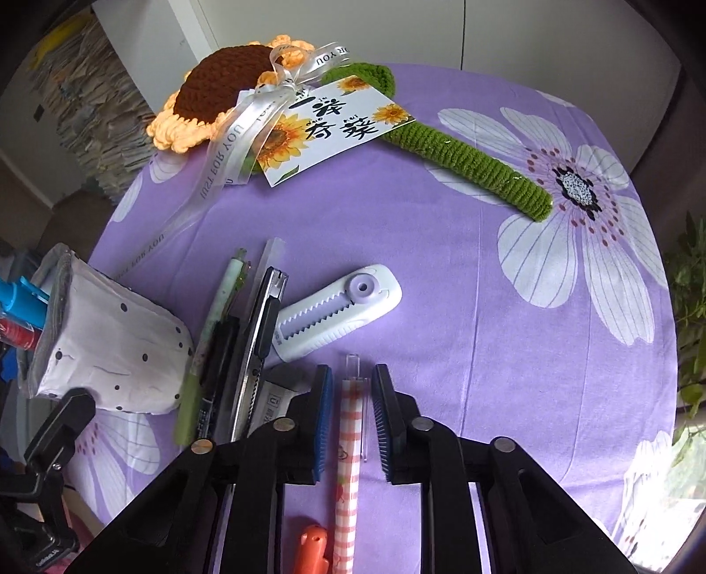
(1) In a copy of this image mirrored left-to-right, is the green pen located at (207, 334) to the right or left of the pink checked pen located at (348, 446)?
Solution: right
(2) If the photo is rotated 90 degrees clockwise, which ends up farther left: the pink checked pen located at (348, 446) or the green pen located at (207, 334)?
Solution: the pink checked pen
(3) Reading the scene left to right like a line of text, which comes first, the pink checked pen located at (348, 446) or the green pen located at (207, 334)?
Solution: the green pen
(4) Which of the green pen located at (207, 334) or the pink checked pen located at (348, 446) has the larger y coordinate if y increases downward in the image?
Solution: the pink checked pen
